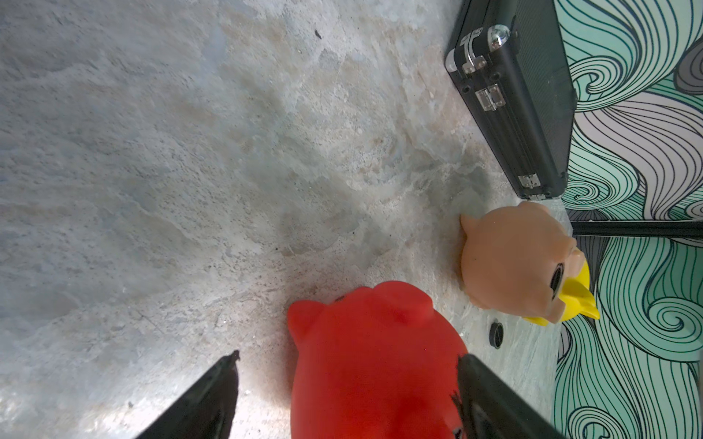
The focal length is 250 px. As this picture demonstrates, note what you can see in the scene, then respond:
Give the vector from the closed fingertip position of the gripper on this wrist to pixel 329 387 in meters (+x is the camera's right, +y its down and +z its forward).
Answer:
(-0.008, 0.021, 0.020)

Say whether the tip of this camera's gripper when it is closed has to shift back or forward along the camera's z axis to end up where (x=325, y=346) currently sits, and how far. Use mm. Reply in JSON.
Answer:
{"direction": "forward", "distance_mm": 31}

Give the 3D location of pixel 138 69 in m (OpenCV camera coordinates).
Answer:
(-0.106, -0.075, 0.126)

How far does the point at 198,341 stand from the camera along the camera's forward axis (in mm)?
143

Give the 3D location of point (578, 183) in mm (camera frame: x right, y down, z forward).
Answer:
(608, -102, 642)

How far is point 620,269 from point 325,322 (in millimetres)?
938

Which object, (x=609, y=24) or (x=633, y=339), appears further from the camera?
(x=633, y=339)

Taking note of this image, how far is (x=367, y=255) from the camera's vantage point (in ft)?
0.724

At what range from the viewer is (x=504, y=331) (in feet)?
1.366

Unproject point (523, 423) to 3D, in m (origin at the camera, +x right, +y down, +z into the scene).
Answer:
(0.045, 0.047, 0.062)

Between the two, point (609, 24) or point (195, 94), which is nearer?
point (195, 94)

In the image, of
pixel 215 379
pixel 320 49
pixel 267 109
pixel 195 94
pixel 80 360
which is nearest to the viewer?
pixel 215 379

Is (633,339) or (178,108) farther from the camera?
(633,339)

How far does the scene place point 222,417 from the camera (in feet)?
0.270

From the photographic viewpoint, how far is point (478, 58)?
263 mm

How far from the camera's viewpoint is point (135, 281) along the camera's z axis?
12.6 centimetres

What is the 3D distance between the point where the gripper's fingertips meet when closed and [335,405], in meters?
0.030

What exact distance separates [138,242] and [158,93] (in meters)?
0.075

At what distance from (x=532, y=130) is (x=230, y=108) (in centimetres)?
35.3

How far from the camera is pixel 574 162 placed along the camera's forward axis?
59.4cm

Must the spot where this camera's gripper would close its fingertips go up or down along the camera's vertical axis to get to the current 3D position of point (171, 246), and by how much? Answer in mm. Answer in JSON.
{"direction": "up", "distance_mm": 39}

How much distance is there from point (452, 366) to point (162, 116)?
192mm

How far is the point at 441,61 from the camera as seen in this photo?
287 mm

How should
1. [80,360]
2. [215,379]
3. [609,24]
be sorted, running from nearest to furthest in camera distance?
[215,379]
[80,360]
[609,24]

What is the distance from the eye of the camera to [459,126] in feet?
1.030

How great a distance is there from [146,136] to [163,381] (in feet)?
0.404

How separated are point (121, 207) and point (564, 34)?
1.987 ft
